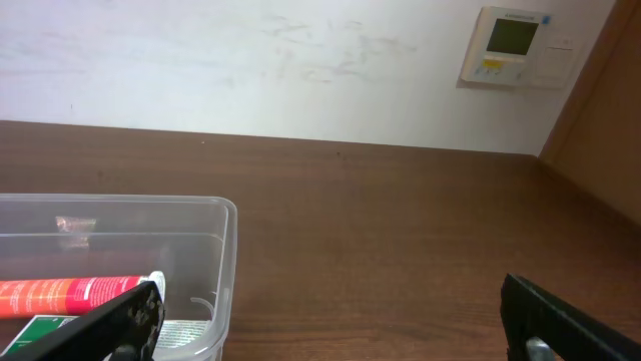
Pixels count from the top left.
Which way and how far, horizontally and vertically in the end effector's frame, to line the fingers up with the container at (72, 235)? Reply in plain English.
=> Move the gripper 20.2 cm to the left and 8.0 cm down.
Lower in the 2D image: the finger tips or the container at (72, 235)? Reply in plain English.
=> In the 2D image, the finger tips appear lower than the container at (72, 235).
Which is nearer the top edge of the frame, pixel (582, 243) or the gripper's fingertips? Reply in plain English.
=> Pixel (582, 243) is closer to the top edge than the gripper's fingertips.
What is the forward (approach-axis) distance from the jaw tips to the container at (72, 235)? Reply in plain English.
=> About 14.8 cm.
